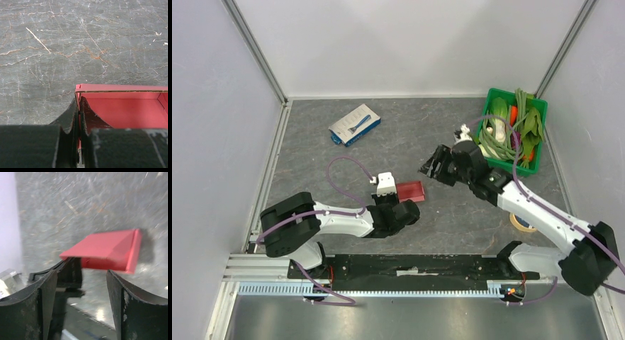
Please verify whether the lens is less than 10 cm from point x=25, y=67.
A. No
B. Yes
A.
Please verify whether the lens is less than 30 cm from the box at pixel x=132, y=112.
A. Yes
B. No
A.
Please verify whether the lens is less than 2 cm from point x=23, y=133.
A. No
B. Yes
A.
